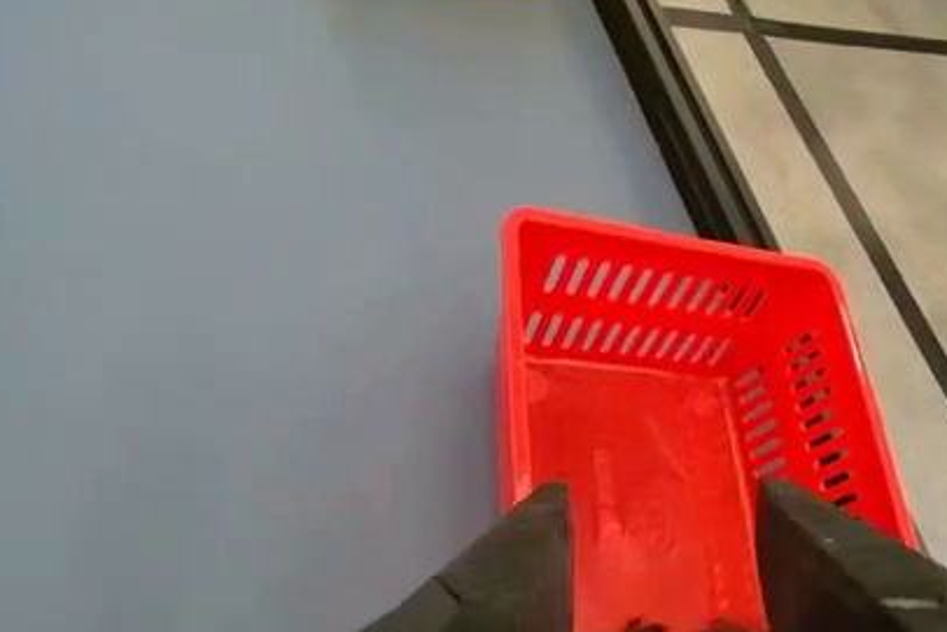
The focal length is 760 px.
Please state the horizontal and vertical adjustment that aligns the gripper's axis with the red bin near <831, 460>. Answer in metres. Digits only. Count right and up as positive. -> [+0.065, -0.046]
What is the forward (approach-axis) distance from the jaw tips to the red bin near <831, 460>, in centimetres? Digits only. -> 12.0
